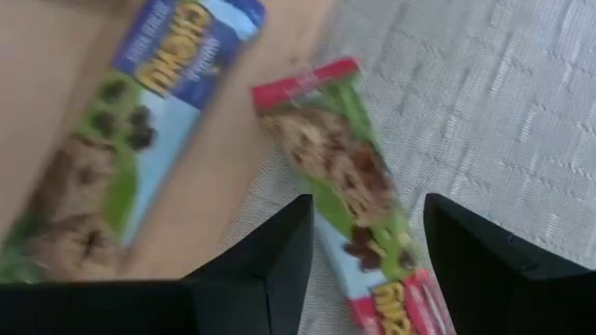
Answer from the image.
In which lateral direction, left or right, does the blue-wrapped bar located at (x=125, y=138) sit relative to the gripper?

Left.

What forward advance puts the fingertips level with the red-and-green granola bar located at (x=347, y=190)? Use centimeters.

Approx. 1 centimeter.

